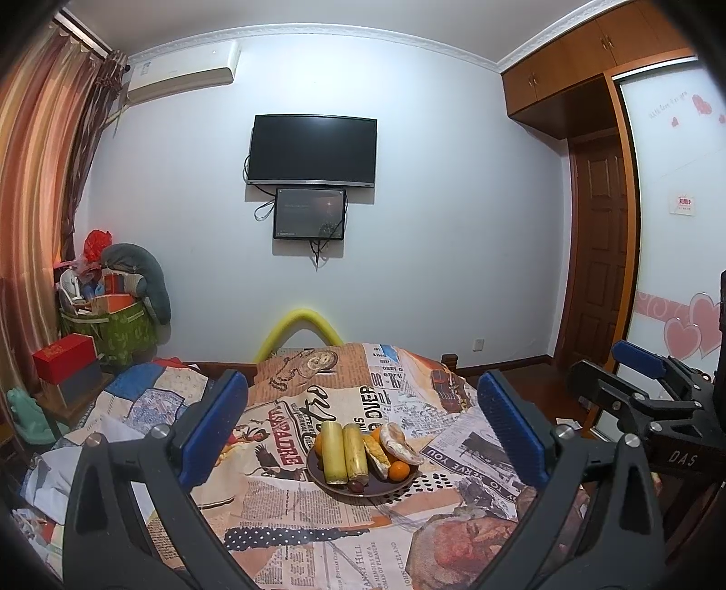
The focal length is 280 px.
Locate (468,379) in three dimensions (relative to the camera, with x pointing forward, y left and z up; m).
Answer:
(1.956, -0.792, -0.657)

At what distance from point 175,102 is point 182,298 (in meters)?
1.339

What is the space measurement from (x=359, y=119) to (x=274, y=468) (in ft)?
5.537

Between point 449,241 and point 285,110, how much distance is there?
4.417 ft

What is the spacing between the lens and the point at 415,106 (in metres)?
1.531

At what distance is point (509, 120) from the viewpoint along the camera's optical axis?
5.461ft

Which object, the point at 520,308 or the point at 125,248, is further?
the point at 520,308

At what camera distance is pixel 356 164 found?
4.845 feet

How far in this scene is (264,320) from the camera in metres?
1.611

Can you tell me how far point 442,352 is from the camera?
6.254ft

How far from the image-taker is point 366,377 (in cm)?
75.7

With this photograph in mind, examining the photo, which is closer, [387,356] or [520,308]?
[387,356]

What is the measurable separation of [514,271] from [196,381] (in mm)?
2117

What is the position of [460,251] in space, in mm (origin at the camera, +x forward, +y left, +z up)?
(1779, -643, 277)

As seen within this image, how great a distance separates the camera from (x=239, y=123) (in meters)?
1.353

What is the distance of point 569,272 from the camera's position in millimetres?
1885

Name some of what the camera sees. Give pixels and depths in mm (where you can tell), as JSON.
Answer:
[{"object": "yellow foam arch", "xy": [300, 331], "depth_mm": 1653}, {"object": "newspaper-print cloth", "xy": [290, 508], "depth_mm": 307}, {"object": "dark red date", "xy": [357, 487], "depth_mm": 352}, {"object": "peeled pomelo segment", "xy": [399, 442], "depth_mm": 417}, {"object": "red box", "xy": [63, 358]}, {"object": "patchwork quilt", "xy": [149, 399], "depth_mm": 713}]

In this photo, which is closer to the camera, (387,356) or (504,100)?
(387,356)
